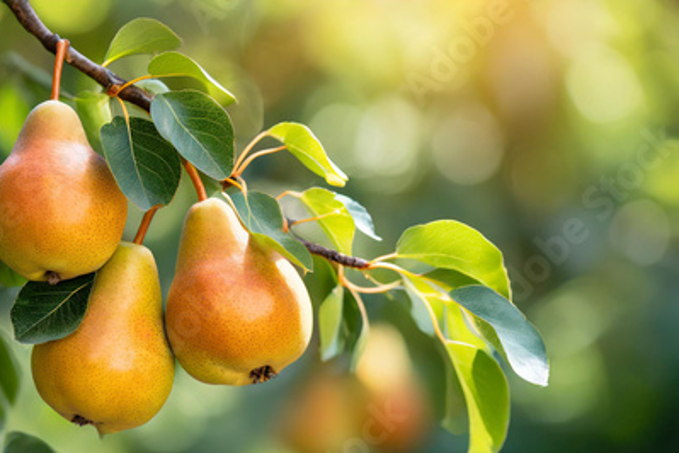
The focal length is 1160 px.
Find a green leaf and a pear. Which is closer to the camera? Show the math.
Green leaf: at (482, 397), depth ≈ 61.0 cm
Pear: at (111, 349), depth ≈ 54.0 cm
Compare the depths: 54.0 < 61.0
Closer: pear
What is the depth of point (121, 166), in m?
0.534
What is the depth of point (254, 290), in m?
0.546
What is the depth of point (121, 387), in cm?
53.8
